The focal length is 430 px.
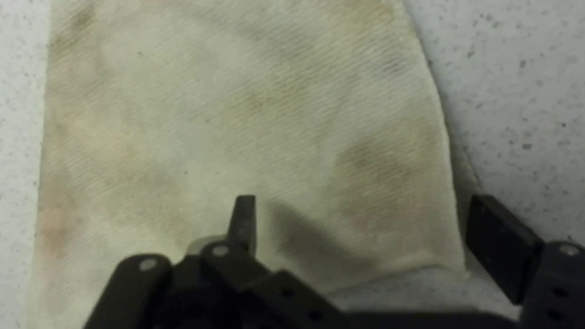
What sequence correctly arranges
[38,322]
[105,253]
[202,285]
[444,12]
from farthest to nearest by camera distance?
[38,322], [105,253], [444,12], [202,285]

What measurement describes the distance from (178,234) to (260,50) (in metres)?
0.095

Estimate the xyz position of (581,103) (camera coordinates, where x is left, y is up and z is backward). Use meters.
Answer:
(-0.095, 0.020, -0.143)

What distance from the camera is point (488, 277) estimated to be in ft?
0.563

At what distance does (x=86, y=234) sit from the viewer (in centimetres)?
21.4

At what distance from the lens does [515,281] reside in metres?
0.133

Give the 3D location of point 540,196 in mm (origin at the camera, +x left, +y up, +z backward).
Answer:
(-89, -11, -157)

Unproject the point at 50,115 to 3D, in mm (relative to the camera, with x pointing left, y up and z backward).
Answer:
(112, 23, -194)

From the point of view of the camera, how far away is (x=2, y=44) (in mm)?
189

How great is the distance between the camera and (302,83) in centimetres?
16.3

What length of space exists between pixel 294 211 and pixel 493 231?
75 mm

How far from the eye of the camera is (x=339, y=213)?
0.176m

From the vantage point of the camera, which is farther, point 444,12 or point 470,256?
point 470,256

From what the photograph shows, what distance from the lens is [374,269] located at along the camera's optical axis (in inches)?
7.11

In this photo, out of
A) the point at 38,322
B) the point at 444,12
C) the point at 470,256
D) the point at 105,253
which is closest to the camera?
the point at 444,12

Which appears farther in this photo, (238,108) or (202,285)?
(238,108)

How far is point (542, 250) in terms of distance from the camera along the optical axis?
12.2 cm

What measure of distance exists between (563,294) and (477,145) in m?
0.071

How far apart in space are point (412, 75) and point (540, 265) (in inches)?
2.89

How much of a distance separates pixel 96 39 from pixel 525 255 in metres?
0.177

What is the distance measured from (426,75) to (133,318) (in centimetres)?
11.9

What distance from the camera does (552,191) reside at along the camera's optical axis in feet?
0.508

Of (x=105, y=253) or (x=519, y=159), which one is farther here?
(x=105, y=253)
